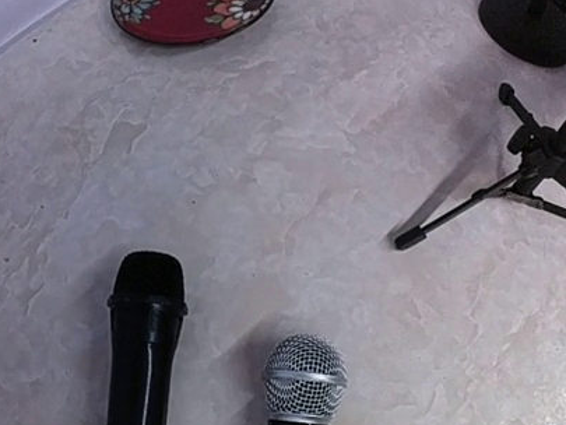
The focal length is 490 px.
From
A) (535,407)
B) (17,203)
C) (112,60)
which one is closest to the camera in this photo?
(535,407)

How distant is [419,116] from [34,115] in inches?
13.07

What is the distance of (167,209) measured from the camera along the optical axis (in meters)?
0.355

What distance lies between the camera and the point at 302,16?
1.463 ft

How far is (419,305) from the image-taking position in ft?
1.075

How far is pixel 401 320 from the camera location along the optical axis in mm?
323

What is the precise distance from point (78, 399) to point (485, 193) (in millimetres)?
321

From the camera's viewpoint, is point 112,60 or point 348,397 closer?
point 348,397

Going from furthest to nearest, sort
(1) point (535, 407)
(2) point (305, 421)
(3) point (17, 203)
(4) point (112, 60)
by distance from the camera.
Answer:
(4) point (112, 60), (3) point (17, 203), (1) point (535, 407), (2) point (305, 421)

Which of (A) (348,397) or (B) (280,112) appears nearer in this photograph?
(A) (348,397)

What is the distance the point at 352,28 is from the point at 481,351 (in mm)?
301

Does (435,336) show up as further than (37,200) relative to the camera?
No

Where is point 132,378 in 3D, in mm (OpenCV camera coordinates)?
(-86, 96, 265)

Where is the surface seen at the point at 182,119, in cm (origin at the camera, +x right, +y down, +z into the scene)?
(-8.0, -7.6, 39.0)

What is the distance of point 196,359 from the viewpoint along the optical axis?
0.308 meters

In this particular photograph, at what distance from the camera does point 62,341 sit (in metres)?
0.309

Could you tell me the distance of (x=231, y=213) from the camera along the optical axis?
354 millimetres

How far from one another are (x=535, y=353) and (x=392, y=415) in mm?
117

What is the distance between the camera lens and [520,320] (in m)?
0.324

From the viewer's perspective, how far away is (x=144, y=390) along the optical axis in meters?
0.264

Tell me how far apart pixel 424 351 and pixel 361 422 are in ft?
0.208

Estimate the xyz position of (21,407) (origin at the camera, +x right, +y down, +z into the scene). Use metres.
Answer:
(-0.177, 0.134, 0.287)

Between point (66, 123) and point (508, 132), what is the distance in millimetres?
377
